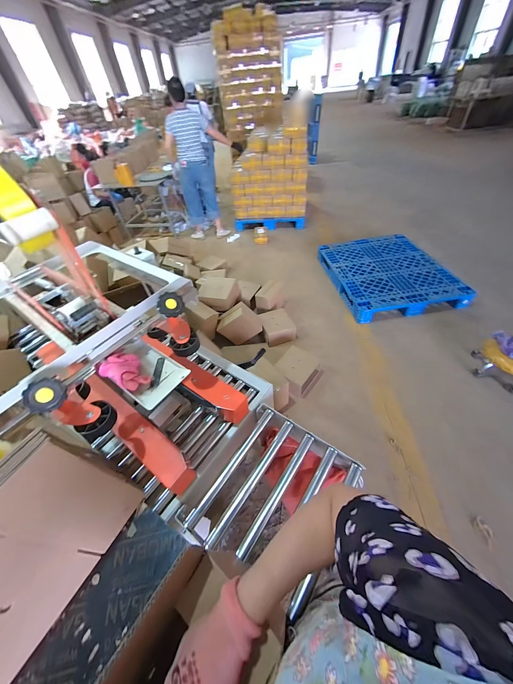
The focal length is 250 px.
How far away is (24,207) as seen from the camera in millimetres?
399

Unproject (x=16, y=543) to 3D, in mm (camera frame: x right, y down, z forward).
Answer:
(-424, 356, 435)

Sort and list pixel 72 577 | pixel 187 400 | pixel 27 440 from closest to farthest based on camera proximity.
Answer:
pixel 27 440, pixel 72 577, pixel 187 400

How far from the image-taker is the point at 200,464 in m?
0.726

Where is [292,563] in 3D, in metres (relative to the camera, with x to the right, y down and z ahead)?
(0.049, 0.300, 0.332)

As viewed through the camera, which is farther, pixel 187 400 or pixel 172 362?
pixel 187 400

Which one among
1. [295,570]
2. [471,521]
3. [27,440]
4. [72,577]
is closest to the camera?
[295,570]

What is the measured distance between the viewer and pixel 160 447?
656 millimetres

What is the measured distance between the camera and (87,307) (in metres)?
0.565

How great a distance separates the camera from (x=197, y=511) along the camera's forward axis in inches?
26.63

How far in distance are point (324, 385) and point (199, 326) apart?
1197mm

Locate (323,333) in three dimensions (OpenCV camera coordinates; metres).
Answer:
(0.767, -0.093, 2.794)

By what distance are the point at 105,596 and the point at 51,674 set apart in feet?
0.412

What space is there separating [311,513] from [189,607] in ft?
0.706

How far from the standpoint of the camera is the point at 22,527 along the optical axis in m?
0.436

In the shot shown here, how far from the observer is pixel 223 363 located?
96.8 cm

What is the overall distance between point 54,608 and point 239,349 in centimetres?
191.1

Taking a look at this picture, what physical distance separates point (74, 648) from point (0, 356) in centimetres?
102.0

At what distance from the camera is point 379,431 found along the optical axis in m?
1.950

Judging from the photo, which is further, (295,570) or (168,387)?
(168,387)

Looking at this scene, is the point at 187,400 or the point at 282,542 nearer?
the point at 282,542

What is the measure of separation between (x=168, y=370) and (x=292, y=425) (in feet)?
1.436

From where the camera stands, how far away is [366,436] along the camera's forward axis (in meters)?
1.954
